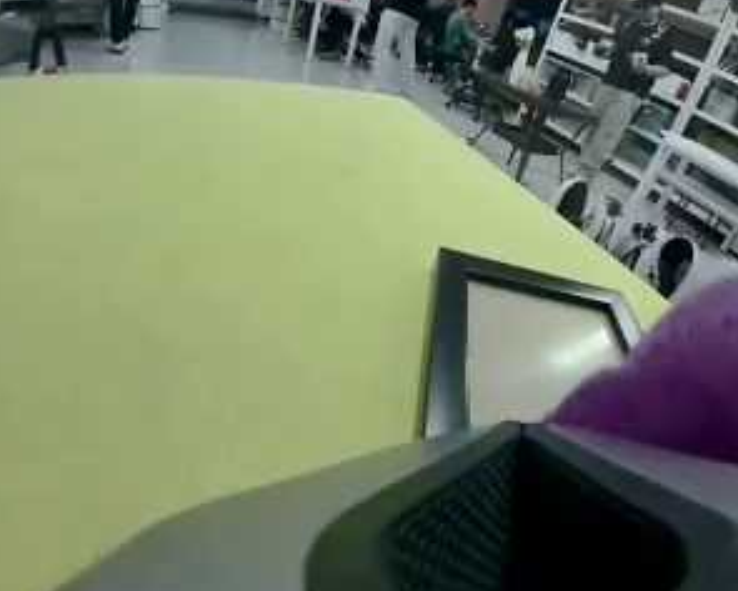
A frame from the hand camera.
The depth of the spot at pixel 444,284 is 0.169 meters.
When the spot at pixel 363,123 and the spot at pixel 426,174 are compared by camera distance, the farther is the spot at pixel 363,123.
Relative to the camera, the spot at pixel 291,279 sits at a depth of 0.183 meters.
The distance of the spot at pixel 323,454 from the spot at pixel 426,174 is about 0.242 meters.
